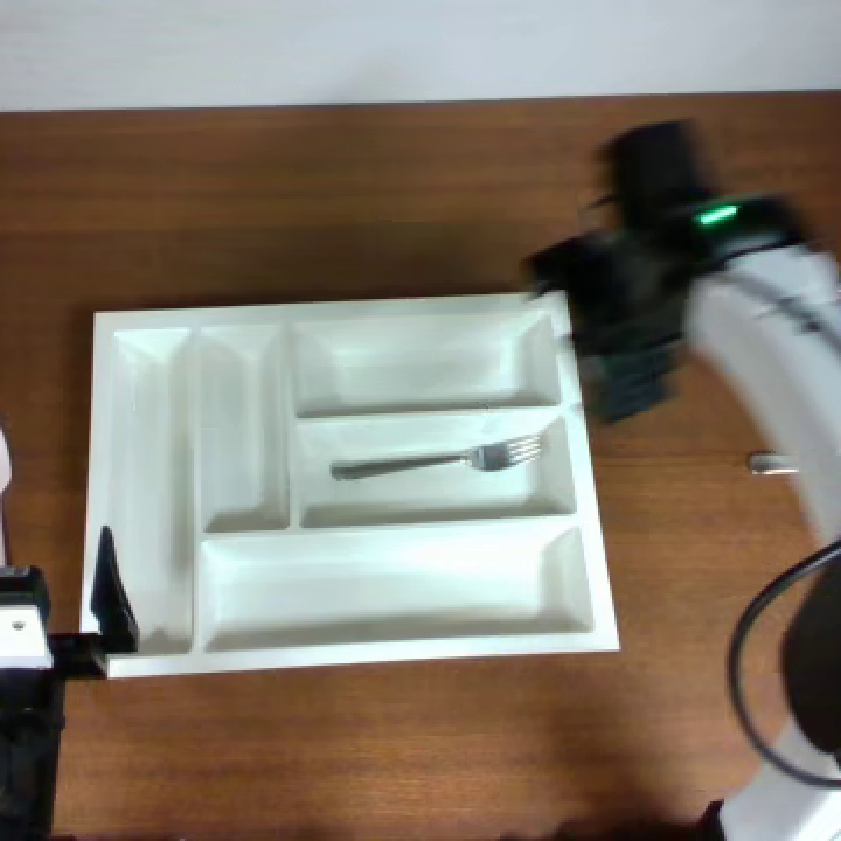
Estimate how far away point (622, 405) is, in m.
0.784
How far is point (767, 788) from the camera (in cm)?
62.2
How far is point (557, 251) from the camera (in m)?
0.795
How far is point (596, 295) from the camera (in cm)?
74.1
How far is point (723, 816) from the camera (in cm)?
68.4
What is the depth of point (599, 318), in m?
0.737
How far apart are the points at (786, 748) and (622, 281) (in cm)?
30.3
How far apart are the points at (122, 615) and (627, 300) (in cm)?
39.4
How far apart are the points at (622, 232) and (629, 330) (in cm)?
6.6
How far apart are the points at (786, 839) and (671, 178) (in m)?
0.397
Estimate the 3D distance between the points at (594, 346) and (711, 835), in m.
0.339
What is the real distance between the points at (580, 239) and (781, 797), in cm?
40.8
